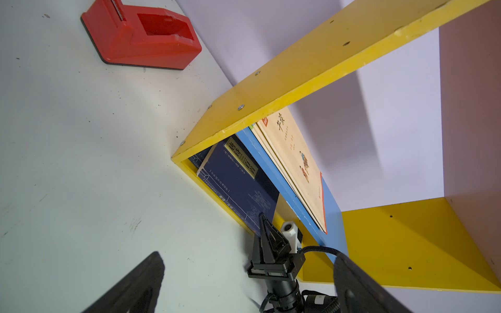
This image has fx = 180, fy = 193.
If the navy book at (230, 172) started tipping sideways toward the red tape dispenser at (139, 36), which side of the navy book at (230, 172), left or right as the camera sees it, would need a brace? -> left
If the cream book at (275, 131) and the red tape dispenser at (139, 36) traded places, would the cream book at (275, 131) end up to the right or left of the red tape dispenser at (139, 36)? -> left
After rotating the image 180 degrees, would the cream book at (275, 131) be shown lower than the red tape dispenser at (139, 36)? -> no
